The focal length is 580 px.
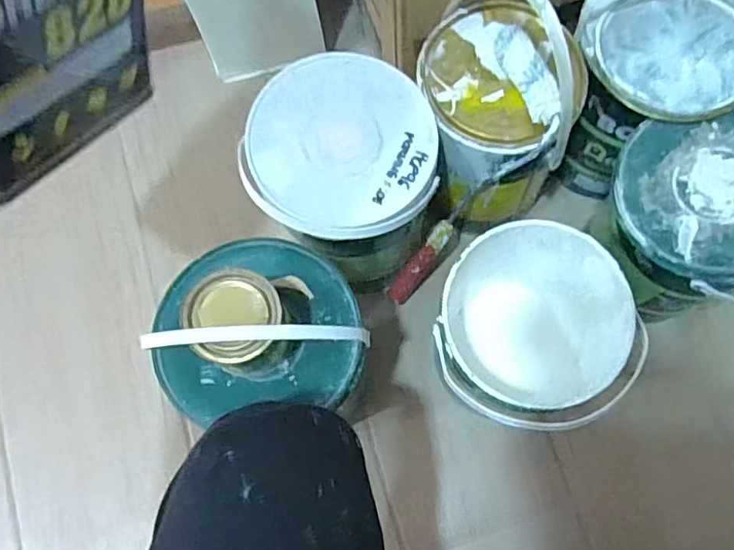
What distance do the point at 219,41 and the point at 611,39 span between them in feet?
1.47

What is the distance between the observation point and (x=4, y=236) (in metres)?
0.76

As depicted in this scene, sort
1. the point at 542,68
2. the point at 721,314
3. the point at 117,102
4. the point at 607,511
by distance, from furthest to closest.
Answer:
the point at 721,314 > the point at 607,511 > the point at 542,68 > the point at 117,102

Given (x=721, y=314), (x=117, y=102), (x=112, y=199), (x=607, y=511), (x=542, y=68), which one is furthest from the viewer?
(x=112, y=199)

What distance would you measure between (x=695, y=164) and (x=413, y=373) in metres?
0.37

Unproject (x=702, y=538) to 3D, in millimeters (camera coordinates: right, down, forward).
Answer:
(375, 295, 598)

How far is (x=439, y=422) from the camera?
658 millimetres

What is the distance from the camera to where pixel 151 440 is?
69.1 centimetres

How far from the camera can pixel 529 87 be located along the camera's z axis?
534 mm

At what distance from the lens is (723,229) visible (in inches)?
18.83

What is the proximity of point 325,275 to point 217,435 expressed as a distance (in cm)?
20.2

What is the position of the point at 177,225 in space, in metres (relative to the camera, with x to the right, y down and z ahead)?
(-0.230, -0.058, 0.753)

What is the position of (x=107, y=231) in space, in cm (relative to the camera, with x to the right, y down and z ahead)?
(-31.5, -4.9, 75.6)

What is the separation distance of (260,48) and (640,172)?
483 millimetres

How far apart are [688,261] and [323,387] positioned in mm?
324

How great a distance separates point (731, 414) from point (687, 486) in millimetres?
103

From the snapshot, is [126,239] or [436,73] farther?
[126,239]

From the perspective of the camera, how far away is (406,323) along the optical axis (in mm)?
696

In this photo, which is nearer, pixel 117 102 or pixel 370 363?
pixel 117 102

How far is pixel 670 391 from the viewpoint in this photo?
0.66 metres

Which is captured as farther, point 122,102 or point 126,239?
point 126,239

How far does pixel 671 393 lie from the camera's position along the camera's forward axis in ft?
2.15

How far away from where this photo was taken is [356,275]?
0.61 metres
